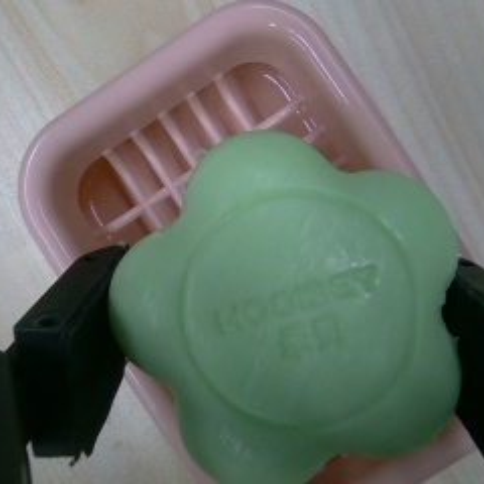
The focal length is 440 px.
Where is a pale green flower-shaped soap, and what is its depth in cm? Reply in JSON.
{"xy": [277, 297], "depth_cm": 6.8}
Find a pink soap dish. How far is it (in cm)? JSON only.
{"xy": [251, 75], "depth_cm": 11.2}
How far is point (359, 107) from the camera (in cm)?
10.2
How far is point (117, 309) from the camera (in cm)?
7.7
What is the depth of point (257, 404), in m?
0.07
